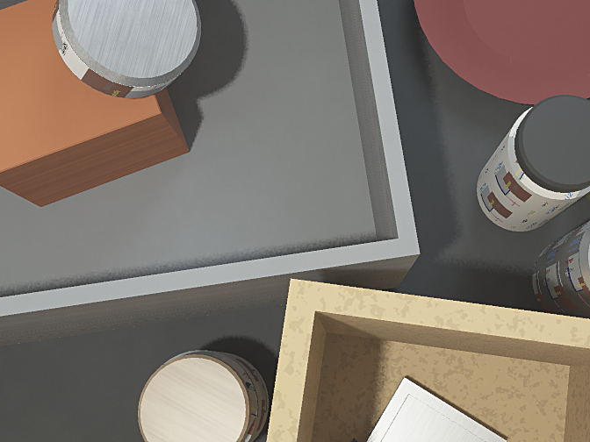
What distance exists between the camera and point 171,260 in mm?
573

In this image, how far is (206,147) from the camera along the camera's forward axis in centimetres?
58.7

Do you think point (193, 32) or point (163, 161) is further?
point (163, 161)

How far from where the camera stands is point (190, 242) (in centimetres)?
57.4

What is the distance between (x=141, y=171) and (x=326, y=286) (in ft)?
0.926

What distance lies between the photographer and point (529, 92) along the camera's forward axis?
0.563 meters

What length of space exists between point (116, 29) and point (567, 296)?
32.0 cm

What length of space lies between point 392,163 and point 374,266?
0.187 feet

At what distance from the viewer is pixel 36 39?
51.1 centimetres

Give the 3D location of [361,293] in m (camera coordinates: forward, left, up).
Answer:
(0.343, -0.029, -0.032)

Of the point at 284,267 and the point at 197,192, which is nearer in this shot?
the point at 284,267

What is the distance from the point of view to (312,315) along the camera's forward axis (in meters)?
0.343

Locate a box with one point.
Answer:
(49, 110)

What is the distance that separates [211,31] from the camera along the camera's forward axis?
0.605 m

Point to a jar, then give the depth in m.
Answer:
(204,400), 0.460 m

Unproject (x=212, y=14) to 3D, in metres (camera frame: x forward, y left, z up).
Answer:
(0.607, 0.065, 0.161)

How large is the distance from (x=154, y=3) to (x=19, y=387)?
291 mm

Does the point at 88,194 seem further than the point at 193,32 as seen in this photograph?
Yes

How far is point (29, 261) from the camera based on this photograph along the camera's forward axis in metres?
0.579
